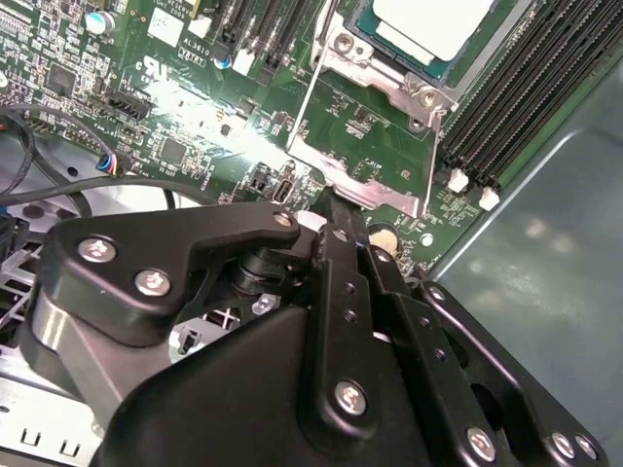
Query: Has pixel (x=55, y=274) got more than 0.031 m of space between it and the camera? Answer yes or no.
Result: Yes
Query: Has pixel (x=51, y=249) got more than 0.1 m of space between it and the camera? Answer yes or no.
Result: No
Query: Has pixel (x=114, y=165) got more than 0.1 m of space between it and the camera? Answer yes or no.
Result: Yes
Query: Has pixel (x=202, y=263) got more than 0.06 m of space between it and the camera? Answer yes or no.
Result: Yes
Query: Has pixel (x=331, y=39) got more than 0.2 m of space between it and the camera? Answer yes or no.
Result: No
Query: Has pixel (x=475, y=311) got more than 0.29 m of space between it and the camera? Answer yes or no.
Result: No
